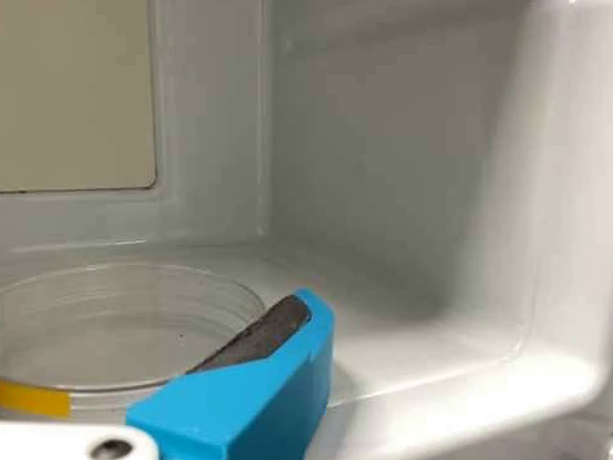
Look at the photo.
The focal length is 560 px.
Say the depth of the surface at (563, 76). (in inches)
The camera is 7.8 in from the surface at (563, 76).
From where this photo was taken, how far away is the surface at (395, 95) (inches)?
Approximately 11.0 in.
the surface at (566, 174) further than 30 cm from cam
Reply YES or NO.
NO
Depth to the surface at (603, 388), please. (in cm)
Estimated at 19.5 cm.
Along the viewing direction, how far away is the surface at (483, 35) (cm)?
Around 22.7 cm.
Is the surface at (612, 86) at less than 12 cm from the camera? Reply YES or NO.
NO
